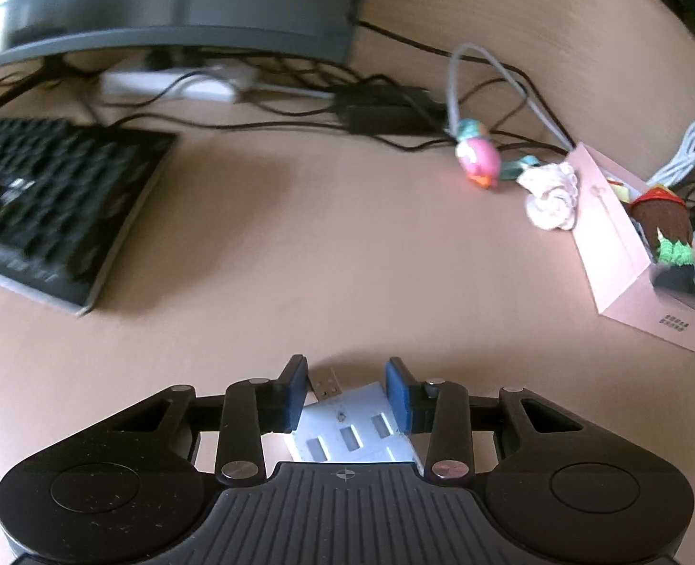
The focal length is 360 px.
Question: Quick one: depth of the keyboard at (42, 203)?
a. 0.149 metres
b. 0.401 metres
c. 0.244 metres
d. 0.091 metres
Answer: a.

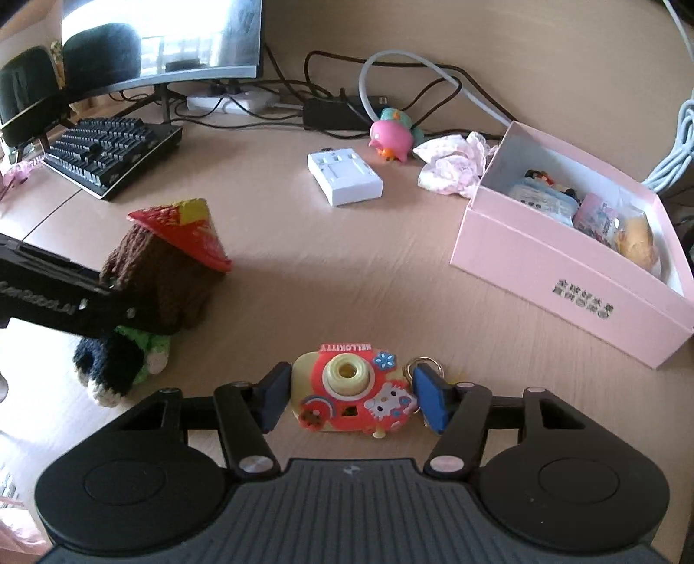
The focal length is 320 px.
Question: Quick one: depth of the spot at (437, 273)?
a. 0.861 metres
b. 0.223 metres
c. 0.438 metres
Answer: b.

